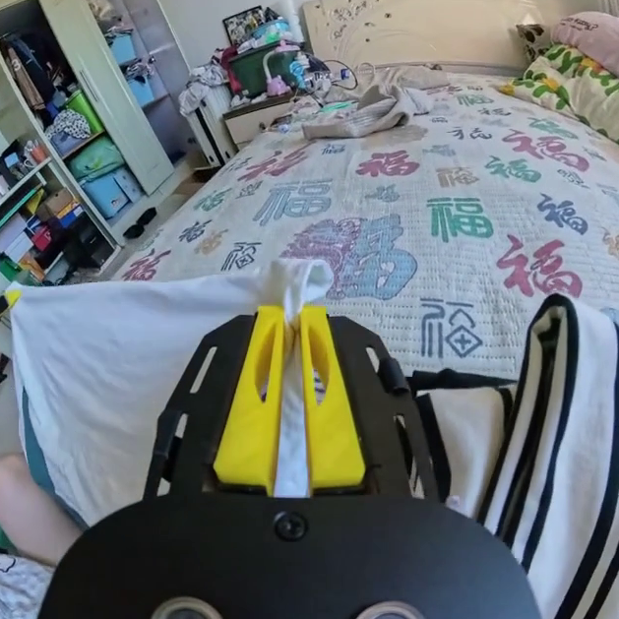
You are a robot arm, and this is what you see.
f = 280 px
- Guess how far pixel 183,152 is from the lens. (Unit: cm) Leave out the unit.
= 246.4
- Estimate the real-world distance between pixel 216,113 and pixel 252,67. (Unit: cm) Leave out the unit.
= 40.9
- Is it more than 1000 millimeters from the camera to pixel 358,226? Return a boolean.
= false
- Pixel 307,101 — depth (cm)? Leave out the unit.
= 122.1
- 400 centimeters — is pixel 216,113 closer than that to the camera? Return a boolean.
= true
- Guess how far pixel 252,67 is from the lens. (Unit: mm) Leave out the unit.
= 1399
